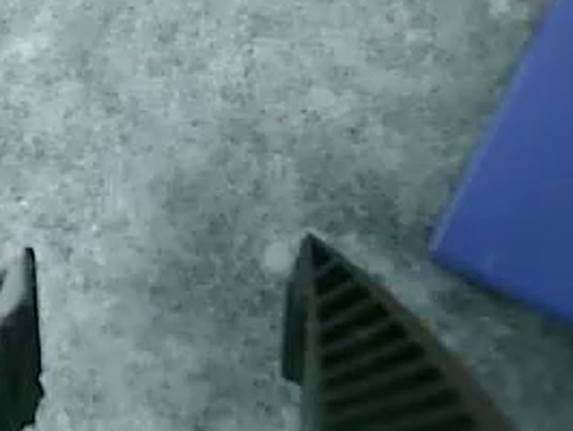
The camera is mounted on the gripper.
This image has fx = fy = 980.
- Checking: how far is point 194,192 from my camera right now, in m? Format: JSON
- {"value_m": 0.154}
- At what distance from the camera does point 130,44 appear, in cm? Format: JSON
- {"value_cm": 15.5}
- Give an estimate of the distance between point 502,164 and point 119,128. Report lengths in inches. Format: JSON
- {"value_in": 2.3}
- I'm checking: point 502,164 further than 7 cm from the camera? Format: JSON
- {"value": true}
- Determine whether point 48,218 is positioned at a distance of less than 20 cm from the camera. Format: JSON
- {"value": true}
